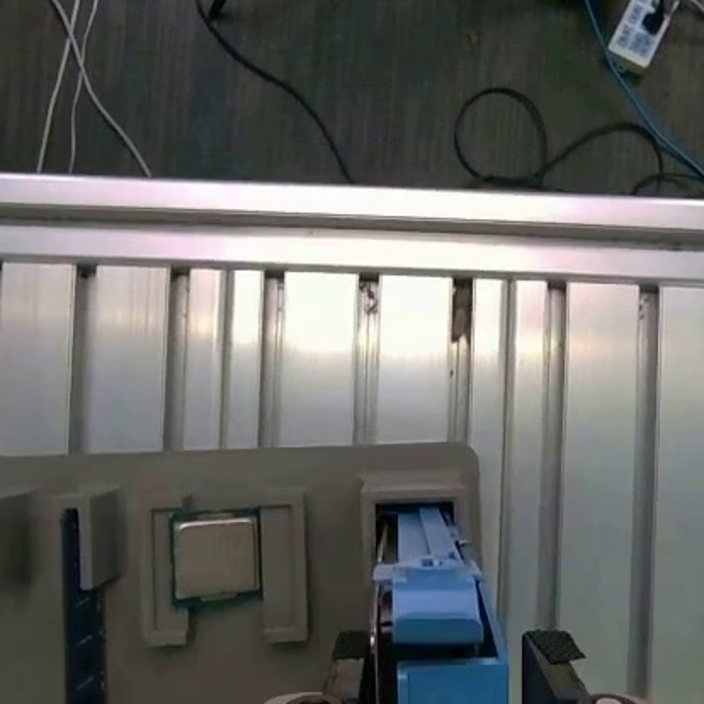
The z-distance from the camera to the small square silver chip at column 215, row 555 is 26.5 cm.
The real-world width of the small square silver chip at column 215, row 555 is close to 3.2 cm.
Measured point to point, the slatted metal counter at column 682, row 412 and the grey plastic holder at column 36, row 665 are 28.9 cm apart.
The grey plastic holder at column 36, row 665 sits 27.3 cm from the camera.
